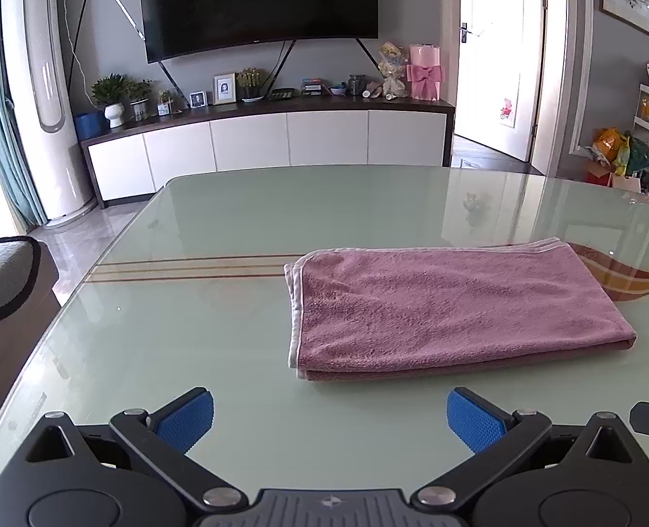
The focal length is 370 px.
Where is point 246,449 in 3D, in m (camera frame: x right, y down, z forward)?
(-0.054, 0.126, 0.224)

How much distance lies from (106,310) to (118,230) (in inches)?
60.65

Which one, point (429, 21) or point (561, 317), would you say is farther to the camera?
point (429, 21)

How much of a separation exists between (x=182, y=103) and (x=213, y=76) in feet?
0.787

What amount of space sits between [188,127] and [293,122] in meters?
0.528

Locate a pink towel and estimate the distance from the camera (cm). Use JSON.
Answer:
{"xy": [453, 308], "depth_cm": 31.3}

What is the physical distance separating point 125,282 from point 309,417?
0.964ft

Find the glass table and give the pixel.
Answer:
(229,308)

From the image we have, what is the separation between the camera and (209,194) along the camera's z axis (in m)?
0.598

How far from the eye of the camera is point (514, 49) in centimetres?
202.0

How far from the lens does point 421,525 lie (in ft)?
0.157

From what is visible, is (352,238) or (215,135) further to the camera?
(215,135)

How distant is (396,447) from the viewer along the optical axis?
22.0cm

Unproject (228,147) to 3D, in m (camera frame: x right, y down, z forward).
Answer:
(-0.471, -0.584, 1.715)

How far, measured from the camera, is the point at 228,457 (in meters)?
0.218

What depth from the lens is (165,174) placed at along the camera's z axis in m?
1.796

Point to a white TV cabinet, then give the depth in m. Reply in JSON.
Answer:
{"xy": [268, 142], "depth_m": 1.701}

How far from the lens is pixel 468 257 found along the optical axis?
0.382m

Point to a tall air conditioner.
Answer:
[49, 88]

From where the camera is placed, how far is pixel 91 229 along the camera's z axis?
1721 mm

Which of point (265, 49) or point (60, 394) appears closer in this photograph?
point (60, 394)
